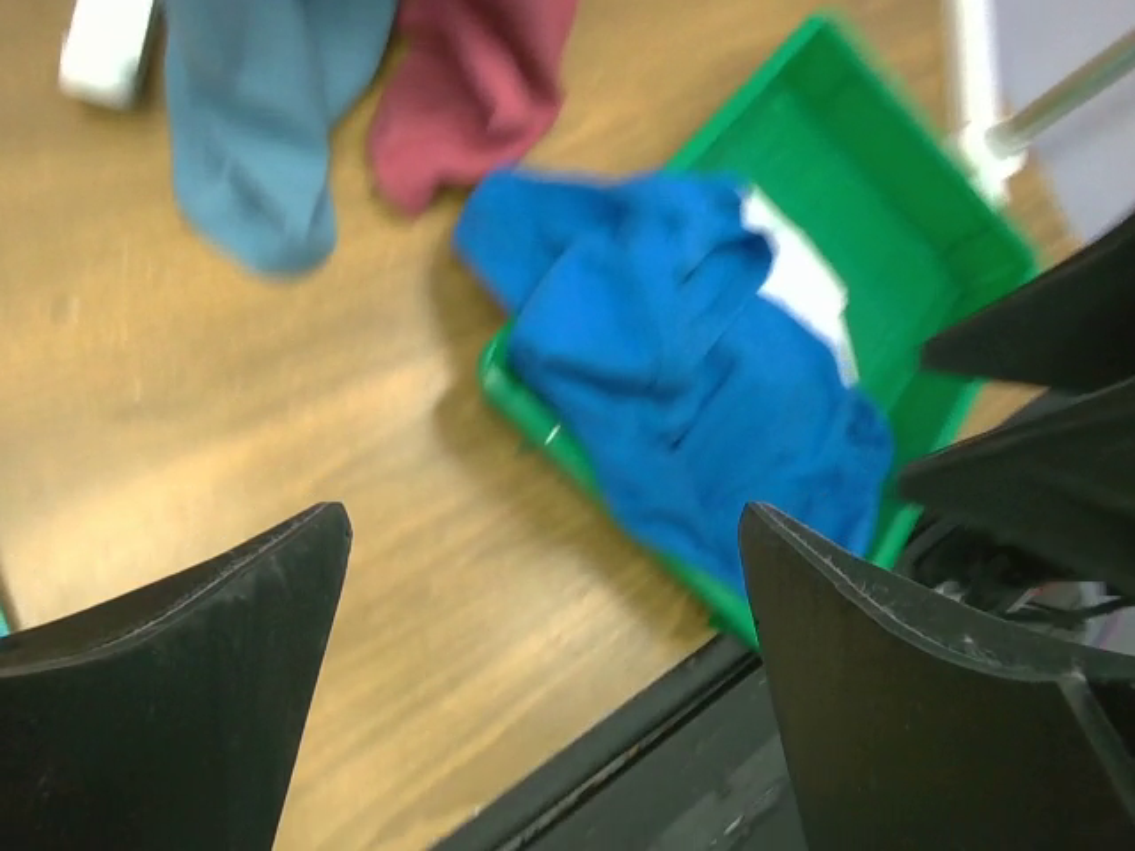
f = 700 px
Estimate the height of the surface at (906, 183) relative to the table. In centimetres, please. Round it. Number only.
3
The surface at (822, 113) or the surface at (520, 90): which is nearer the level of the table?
surface at (822, 113)
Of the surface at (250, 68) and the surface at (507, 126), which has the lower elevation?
surface at (507, 126)
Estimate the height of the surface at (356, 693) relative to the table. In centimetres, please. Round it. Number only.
0
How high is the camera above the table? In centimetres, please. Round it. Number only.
36
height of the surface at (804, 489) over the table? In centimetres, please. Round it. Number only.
4
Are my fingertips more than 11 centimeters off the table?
Yep.
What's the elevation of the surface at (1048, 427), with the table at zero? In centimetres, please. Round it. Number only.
24
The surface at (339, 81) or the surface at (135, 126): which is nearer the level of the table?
surface at (135, 126)
